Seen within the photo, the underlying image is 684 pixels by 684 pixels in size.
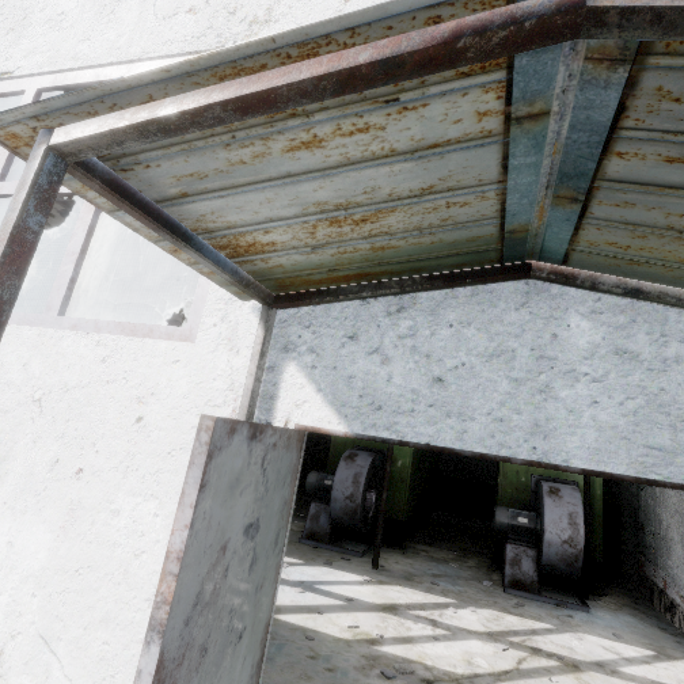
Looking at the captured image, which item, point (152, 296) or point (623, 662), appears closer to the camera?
point (623, 662)

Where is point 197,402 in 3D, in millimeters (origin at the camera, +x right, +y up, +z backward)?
(-878, -363, -2747)

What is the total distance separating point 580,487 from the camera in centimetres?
886

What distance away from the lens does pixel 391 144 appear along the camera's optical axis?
54.2 inches

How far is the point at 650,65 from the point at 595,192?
1.82 ft

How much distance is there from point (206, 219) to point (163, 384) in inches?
55.6

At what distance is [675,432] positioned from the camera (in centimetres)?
190

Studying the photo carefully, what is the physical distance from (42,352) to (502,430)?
125 inches

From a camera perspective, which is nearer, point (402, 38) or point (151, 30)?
point (402, 38)

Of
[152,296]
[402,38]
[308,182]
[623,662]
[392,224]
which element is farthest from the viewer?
[152,296]

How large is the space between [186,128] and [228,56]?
0.77ft

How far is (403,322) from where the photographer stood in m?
2.45

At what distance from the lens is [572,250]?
195cm

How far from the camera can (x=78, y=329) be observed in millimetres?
3271

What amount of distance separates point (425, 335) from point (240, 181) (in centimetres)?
128

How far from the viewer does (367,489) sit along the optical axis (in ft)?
29.7

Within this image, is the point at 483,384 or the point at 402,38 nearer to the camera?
the point at 402,38

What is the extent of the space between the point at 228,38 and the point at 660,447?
4.17 metres

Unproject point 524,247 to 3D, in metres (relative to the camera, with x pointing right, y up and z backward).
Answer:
(0.89, 0.46, -2.05)

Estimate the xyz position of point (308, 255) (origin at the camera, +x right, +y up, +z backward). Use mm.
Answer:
(-159, 433, -2150)

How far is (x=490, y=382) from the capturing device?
2214 millimetres

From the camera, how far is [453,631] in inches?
225

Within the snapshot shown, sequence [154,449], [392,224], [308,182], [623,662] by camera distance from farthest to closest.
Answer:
[623,662] > [154,449] > [392,224] > [308,182]
